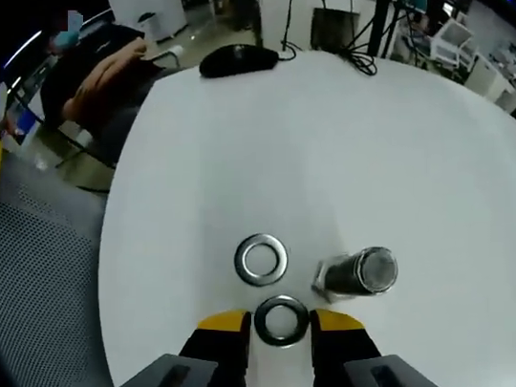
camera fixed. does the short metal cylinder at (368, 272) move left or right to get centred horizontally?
left
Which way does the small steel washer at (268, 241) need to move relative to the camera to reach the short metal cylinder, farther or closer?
closer
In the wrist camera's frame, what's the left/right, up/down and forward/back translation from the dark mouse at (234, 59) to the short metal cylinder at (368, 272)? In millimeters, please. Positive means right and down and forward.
87, 238, -140
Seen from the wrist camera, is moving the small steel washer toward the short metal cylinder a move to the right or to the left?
right
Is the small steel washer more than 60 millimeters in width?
no
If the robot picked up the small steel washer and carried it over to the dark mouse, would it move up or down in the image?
up
